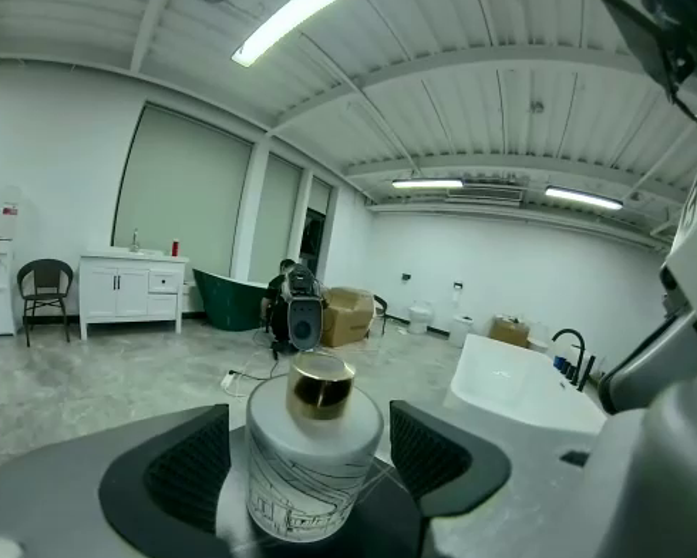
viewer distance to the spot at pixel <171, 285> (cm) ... 168
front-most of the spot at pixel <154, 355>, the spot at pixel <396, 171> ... spot at pixel <154, 355>
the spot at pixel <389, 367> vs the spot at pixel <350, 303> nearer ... spot at pixel <389, 367>
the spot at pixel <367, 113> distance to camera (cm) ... 243
